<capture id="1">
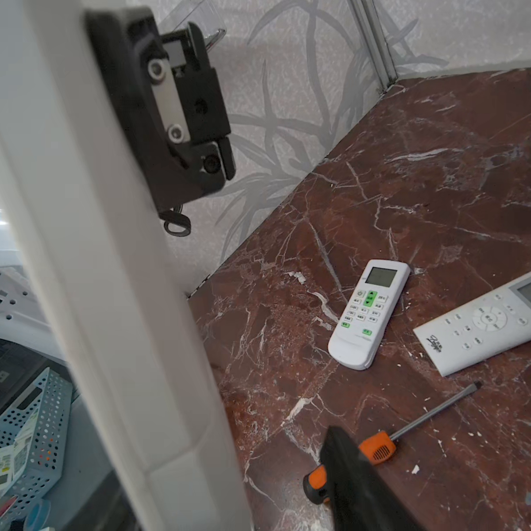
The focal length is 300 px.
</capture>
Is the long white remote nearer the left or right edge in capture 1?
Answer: right
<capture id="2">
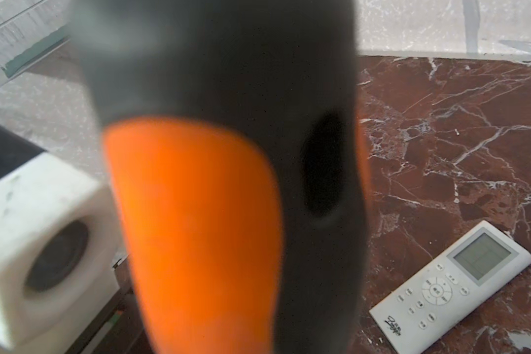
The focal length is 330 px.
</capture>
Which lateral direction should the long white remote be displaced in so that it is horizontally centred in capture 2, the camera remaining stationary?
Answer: left
